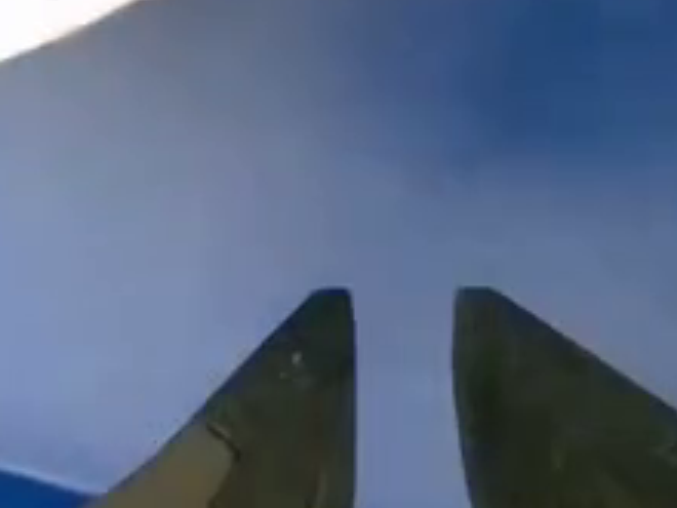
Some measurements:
Work out how far the point at column 466, row 374 is from the camera's viewpoint. In centimetres, please. Write numbers in words. Answer: ten centimetres
Say the depth of the point at column 20, row 377. In centimetres, please. Write numbers in words. Answer: sixteen centimetres
I'd like the distance from the camera to the point at column 460, row 340. In centimetres, please. Write numbers in words. Answer: ten centimetres
Give me the range from the camera to the point at column 641, row 441. In centimetres, please. Write numbers in words. Answer: seven centimetres
Which of these two is further from the camera: the point at column 253, row 124, the point at column 524, row 404? Answer: the point at column 253, row 124
From where this photo was taken, how far away is the point at column 598, row 50 in centimetres? Write numbers in words. Answer: thirteen centimetres
How far apart are the point at column 466, row 374 and the point at column 253, row 124 in real space, point to point in centimetres? Write numbers in words. Answer: five centimetres
Can you measure the point at column 460, row 340 to the point at column 20, row 377 in centimetres? Write numbers in words. Answer: nine centimetres
